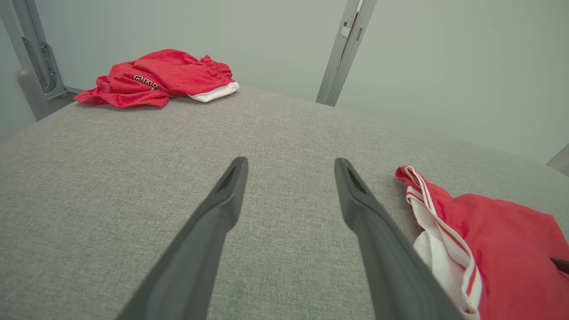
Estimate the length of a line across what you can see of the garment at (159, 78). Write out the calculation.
Physical size ≈ 23.3 cm
Edges: (97, 86), (230, 70)
Size in the image = √((230 - 97)² + (86 - 70)²) = 134 px
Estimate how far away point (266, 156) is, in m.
0.264
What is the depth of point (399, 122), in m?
0.786
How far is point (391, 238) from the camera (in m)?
0.065
